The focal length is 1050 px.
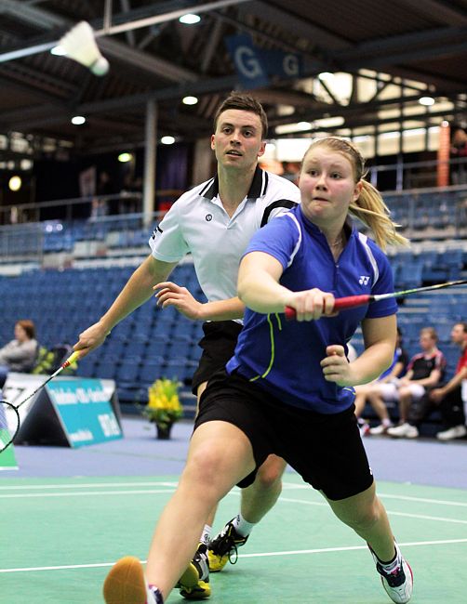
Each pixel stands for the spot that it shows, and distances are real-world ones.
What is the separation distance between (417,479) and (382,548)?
5653mm

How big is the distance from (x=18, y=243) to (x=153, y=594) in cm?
2668

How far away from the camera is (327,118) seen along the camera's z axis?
29.4 meters

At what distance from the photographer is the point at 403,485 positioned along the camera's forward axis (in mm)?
9133

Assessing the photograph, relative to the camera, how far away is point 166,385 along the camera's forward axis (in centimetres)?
1366

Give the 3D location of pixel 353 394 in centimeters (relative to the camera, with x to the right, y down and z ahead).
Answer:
(45, 34, 388)

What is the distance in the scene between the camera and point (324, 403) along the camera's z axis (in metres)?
3.69

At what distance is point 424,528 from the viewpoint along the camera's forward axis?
21.6 feet

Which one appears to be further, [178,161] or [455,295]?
[178,161]

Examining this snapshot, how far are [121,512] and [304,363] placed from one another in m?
3.67

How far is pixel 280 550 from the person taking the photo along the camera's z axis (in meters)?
5.53

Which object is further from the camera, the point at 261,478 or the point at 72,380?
the point at 72,380

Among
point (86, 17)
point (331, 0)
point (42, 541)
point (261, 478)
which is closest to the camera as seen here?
point (261, 478)

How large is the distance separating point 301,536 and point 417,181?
1996 cm

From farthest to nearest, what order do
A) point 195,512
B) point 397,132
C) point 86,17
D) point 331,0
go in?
point 397,132
point 86,17
point 331,0
point 195,512

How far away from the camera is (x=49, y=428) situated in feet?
39.9

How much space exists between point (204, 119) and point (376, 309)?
28.8 m

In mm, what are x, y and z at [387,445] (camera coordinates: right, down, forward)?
(1952, 1822, 13250)

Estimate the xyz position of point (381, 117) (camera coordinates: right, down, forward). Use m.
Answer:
(4.16, -5.18, 29.33)

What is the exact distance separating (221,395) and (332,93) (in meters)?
25.2

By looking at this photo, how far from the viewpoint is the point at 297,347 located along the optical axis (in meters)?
3.61

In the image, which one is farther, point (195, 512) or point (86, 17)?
point (86, 17)

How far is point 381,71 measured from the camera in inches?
975
